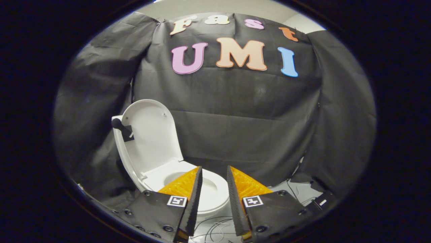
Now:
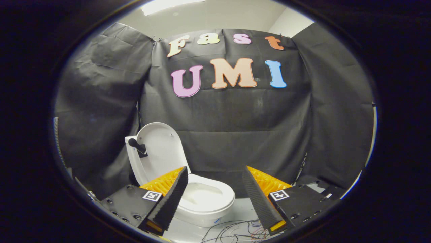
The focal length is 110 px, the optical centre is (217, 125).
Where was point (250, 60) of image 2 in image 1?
[262, 43]
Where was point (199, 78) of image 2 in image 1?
[202, 55]
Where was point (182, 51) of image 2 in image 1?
[186, 29]
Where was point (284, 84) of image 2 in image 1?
[295, 73]
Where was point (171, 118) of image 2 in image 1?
[166, 96]
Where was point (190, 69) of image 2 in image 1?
[193, 45]
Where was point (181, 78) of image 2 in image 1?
[182, 54]
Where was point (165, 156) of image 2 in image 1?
[155, 139]
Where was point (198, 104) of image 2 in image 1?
[199, 82]
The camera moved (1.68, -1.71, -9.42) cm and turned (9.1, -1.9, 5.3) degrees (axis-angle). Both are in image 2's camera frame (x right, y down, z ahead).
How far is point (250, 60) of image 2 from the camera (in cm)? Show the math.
Same point in image 1: (262, 43)
Lens distortion: too large to triangulate
Depth by eye ≈ 71.2 cm
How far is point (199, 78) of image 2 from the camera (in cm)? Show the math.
Same point in image 1: (202, 55)
Lens distortion: too large to triangulate
Depth by eye ≈ 79.7 cm
